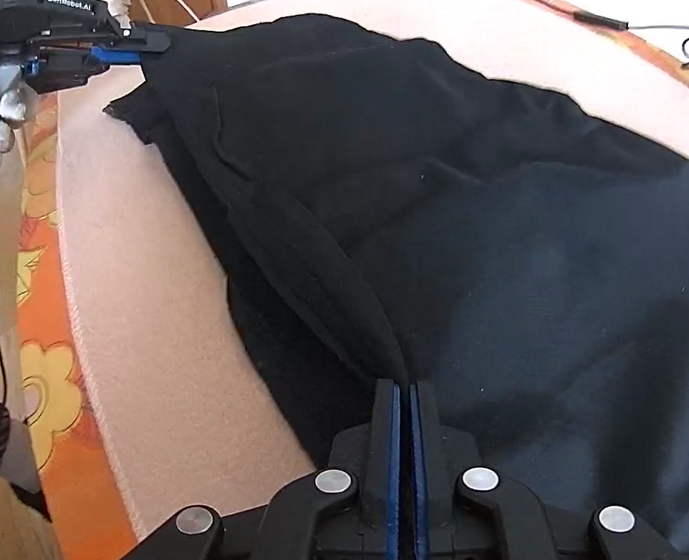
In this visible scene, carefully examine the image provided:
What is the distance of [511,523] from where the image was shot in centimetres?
6.3

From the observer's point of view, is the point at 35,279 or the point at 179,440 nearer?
the point at 179,440

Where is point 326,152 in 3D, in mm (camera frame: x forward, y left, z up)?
(232, 10, 68)

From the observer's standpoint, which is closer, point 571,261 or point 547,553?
point 547,553

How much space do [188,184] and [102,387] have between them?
0.124 metres

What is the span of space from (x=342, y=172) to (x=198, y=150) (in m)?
0.088

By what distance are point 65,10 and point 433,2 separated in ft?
1.234

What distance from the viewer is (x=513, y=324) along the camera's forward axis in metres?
0.162

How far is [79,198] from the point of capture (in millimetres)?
251

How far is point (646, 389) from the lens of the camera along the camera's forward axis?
0.464 feet

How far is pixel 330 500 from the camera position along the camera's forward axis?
0.072m

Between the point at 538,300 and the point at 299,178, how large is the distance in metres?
0.130

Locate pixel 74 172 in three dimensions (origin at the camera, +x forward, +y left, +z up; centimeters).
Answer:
(27.0, 19.6, 7.6)

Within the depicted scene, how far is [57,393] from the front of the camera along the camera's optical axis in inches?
6.87

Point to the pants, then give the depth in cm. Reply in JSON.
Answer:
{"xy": [537, 258], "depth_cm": 17.6}

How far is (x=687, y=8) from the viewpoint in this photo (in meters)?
0.305

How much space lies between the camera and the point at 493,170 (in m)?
0.214

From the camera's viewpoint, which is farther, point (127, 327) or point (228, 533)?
point (127, 327)
